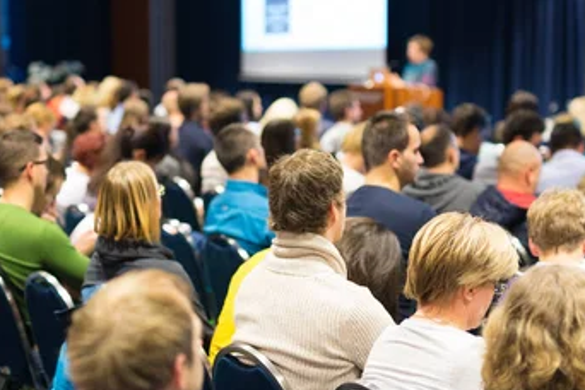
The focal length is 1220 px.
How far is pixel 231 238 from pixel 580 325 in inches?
125

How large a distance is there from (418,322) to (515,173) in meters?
2.82

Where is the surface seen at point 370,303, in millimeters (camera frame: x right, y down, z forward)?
(205, 286, 3218)

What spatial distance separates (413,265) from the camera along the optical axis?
2.96m

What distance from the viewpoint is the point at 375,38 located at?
48.6ft

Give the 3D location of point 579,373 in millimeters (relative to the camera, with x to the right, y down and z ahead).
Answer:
(546, 341, 2341)

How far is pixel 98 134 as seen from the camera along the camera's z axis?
731 cm

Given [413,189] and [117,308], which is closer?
[117,308]

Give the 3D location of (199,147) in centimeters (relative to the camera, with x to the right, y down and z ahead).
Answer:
(-72, -36, 946)

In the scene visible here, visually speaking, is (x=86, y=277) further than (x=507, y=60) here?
No

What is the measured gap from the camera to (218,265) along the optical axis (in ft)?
17.2

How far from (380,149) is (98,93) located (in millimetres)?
8051

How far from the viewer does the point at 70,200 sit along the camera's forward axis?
708 centimetres

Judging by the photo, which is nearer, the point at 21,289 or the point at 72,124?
the point at 21,289

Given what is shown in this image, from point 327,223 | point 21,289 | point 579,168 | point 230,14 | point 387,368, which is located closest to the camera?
point 387,368

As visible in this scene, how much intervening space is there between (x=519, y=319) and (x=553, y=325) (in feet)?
0.22

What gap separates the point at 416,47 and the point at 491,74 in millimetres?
1567

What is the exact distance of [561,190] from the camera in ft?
13.2

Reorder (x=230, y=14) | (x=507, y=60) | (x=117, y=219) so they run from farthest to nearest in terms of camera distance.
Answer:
(x=230, y=14)
(x=507, y=60)
(x=117, y=219)

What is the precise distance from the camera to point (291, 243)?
11.3ft

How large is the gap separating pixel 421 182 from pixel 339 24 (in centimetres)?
950

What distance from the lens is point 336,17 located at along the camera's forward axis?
1527 cm

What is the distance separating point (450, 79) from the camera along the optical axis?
47.3 ft
